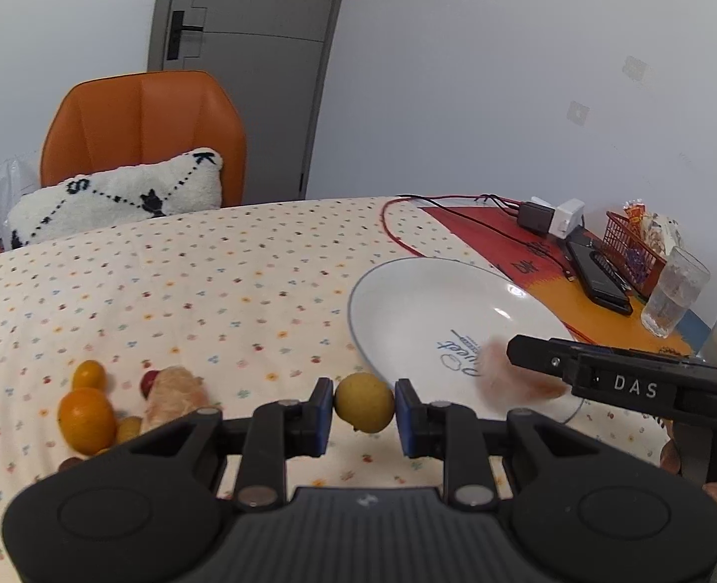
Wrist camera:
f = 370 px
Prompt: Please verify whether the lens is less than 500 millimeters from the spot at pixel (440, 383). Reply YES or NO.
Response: YES

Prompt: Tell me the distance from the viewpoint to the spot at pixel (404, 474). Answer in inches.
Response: about 8.1 inches

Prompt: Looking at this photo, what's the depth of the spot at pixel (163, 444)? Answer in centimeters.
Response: about 7.9 centimeters

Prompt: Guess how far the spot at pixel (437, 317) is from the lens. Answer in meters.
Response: about 0.334 meters

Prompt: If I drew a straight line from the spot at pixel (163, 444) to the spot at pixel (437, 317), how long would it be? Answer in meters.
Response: about 0.283 meters

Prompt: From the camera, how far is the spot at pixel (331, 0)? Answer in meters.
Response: about 1.407 meters

